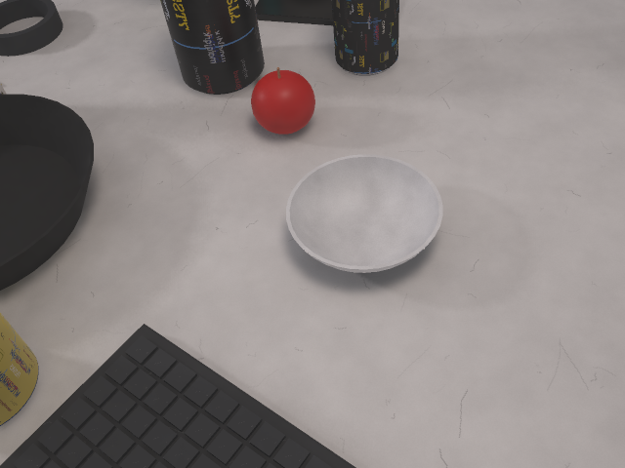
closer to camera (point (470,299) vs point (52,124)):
Point (470,299).
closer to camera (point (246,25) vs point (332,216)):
Point (332,216).
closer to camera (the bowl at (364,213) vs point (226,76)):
The bowl at (364,213).
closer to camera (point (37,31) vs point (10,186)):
Point (10,186).
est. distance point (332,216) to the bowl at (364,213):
2.7 centimeters.
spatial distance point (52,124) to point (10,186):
7.0 centimeters.
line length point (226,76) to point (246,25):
5.4 centimeters.
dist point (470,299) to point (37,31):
57.9 centimeters.
